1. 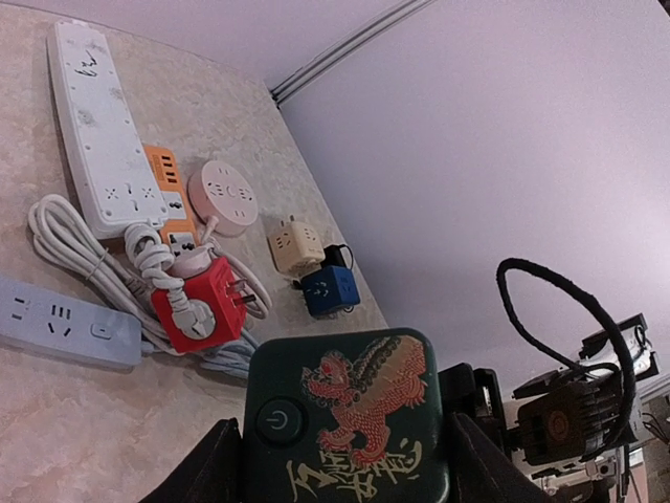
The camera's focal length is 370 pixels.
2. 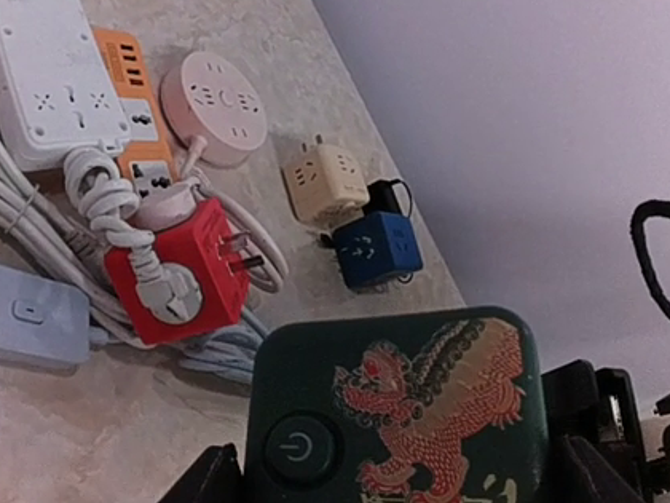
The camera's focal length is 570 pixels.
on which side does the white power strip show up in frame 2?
Left
